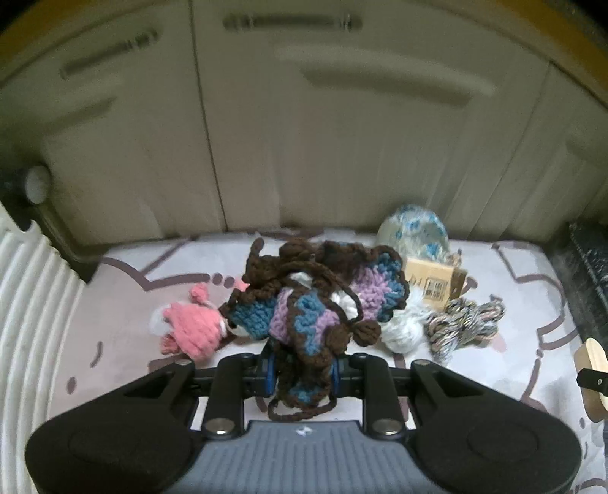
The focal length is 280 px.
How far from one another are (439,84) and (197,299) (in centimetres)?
32.2

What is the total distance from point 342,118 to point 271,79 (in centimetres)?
7.4

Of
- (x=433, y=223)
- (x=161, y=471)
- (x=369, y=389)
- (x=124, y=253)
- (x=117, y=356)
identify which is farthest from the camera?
(x=124, y=253)

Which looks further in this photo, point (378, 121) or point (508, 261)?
point (508, 261)

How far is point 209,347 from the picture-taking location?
235mm

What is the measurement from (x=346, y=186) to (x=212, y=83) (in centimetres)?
17.8

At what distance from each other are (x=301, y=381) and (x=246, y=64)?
9.21 inches

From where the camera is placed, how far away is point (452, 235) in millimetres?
366

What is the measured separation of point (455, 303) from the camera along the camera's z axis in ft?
0.892

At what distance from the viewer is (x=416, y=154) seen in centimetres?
26.2

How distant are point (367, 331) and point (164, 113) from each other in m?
0.252

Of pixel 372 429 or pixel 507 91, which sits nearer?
pixel 372 429

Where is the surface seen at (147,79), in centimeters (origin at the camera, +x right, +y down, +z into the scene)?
(-13.7, -17.5, 17.6)

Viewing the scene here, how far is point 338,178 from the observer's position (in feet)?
0.952

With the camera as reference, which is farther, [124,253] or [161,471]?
[124,253]

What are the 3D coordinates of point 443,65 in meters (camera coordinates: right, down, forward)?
(0.124, -0.188, 0.175)

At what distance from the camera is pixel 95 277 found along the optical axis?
312 mm

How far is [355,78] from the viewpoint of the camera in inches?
7.72

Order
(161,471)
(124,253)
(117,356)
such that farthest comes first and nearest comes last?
(124,253)
(117,356)
(161,471)

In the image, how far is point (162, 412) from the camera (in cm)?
6.1

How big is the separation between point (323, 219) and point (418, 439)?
306 millimetres

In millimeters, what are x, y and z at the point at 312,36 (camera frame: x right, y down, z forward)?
(7, -190, 163)

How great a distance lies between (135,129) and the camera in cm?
21.5
